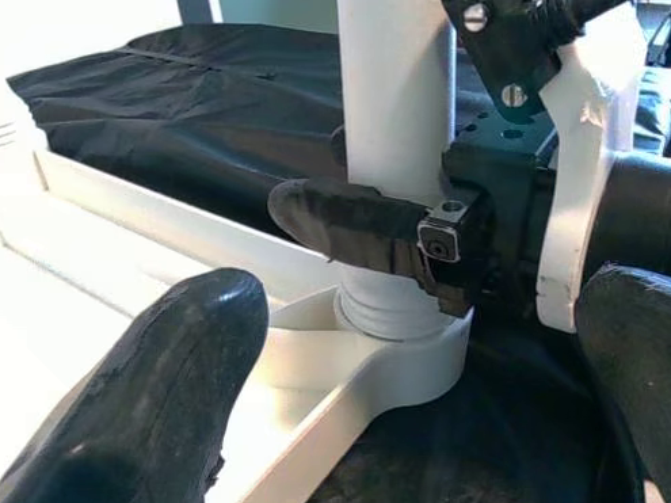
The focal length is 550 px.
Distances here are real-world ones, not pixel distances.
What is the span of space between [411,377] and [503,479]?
4.3cm

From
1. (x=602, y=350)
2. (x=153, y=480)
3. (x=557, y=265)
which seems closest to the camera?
(x=153, y=480)

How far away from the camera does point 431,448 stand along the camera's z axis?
7.20 inches

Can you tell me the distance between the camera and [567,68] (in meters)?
0.120

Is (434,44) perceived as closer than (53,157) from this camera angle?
Yes

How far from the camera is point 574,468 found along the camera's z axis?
0.170 m

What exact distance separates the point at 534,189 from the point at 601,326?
0.173 ft

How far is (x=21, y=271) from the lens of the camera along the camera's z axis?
28.7cm

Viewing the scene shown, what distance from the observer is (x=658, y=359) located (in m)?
0.075

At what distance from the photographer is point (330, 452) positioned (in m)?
0.175

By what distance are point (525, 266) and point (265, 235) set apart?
131mm

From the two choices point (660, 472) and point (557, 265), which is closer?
point (660, 472)

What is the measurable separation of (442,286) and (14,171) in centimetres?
31.2

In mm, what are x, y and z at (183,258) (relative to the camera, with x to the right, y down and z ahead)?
(-74, 3, 279)

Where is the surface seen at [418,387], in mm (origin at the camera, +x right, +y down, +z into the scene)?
(29, 48, 194)

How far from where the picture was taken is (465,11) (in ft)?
0.391

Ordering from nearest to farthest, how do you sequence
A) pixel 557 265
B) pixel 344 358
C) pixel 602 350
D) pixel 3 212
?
pixel 602 350 < pixel 557 265 < pixel 344 358 < pixel 3 212

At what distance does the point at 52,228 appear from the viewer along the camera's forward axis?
1.020ft

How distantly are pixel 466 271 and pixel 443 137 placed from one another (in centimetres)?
4.1

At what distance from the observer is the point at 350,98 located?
0.526 feet

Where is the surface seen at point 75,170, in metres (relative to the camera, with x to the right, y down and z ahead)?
(-0.154, -0.049, 0.339)

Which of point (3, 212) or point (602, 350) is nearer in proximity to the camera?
point (602, 350)

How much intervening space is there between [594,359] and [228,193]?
0.251 m
